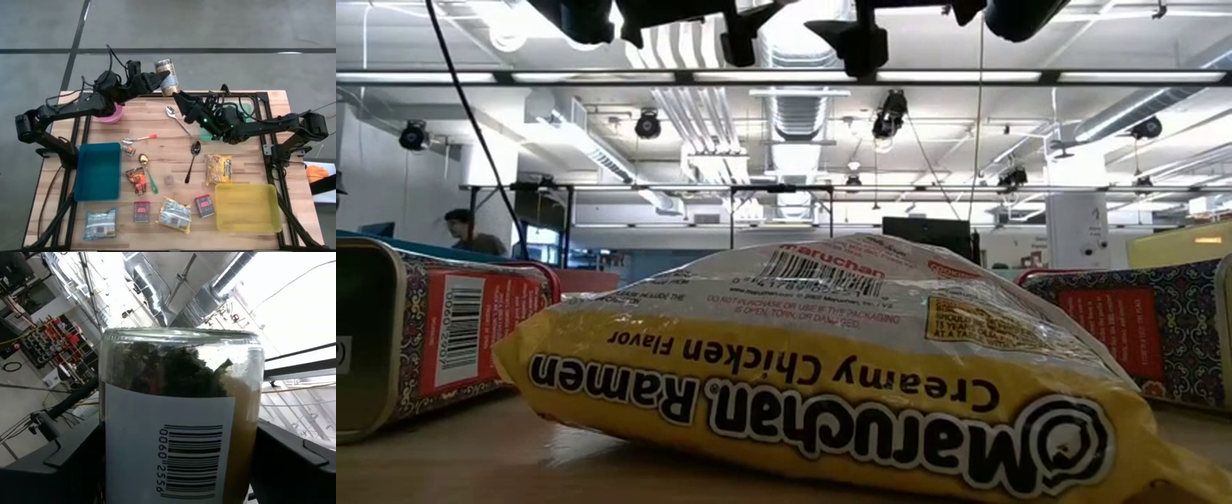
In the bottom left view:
Euclidean distance the white barcode label at pixel (188, 455) to the spot at pixel (297, 409) (mm):
3380
distance from the spot at pixel (241, 342) to the spot at pixel (232, 363) (mm):
7
the white barcode label at pixel (188, 455) distance from lens (mm):
69
the spot at pixel (241, 342) z distance from camera (mm):
70
line length the spot at pixel (25, 365) to the spot at pixel (232, 434) (mm):
5264
closer: the spot at pixel (297, 409) or the spot at pixel (232, 363):
spot at pixel (232, 363)
dist the spot at pixel (240, 480) to the spot at pixel (260, 312) (mm):
2978
